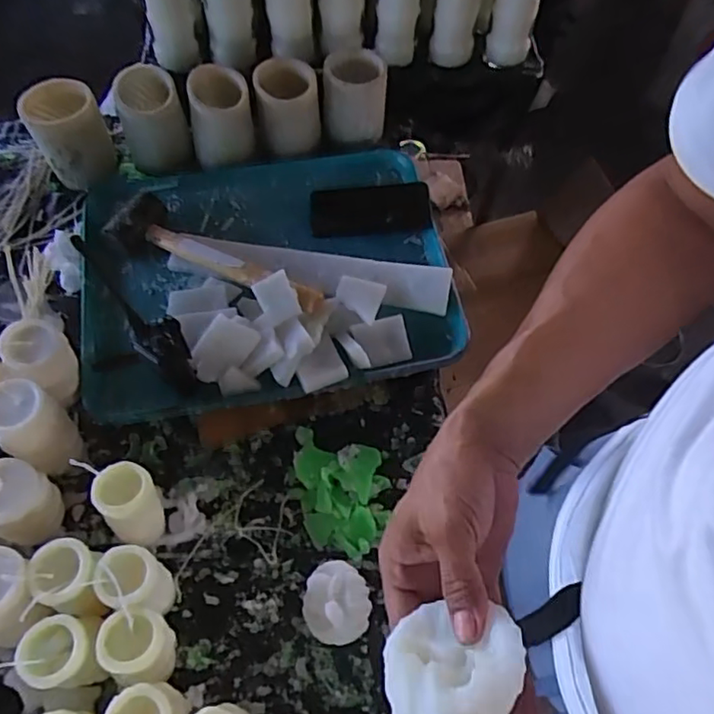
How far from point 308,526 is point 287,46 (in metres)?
0.703

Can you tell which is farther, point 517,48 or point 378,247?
point 517,48

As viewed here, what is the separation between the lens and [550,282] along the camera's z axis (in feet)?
1.403

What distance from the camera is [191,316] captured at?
0.716 metres

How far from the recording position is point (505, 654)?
323mm

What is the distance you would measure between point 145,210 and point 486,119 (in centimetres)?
55.7

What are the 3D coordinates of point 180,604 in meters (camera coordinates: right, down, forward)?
(-0.177, 0.249, 0.607)

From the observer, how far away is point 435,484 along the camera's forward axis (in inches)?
14.79

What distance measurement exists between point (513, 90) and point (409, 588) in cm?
82.8

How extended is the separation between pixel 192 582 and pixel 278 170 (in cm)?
55.9

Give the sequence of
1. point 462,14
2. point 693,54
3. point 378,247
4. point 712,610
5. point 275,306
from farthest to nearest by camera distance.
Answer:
point 693,54 > point 462,14 > point 378,247 > point 275,306 > point 712,610

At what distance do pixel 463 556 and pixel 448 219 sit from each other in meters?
1.033

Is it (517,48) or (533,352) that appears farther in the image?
(517,48)

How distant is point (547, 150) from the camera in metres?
2.082

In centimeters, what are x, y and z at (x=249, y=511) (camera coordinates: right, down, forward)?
(-11.7, 16.7, 65.7)

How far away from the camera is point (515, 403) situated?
40.8cm

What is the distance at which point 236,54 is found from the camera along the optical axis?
3.066ft

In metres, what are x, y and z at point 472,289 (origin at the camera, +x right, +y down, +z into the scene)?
(0.210, -0.123, 1.102)

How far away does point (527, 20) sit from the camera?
87.2 cm

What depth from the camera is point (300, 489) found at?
66.1 cm

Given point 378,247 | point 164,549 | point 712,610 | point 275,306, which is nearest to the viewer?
point 712,610

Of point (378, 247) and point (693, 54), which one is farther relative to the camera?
point (693, 54)

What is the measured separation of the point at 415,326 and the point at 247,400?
0.222 m
